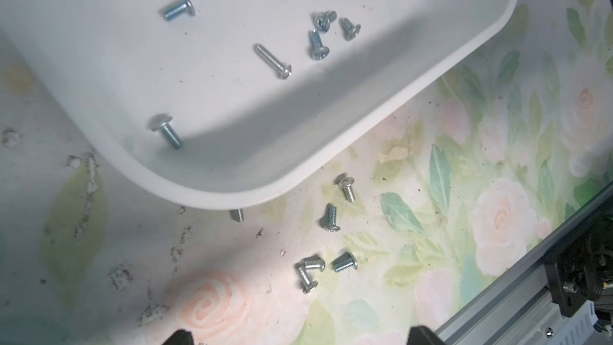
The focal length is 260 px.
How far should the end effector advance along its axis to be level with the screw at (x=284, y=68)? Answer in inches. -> 4.4 in.
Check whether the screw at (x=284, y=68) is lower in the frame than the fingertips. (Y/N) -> N.
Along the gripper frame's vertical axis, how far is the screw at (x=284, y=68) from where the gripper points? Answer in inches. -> 2.9 in up.
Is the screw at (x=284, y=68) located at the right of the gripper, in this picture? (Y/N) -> N.
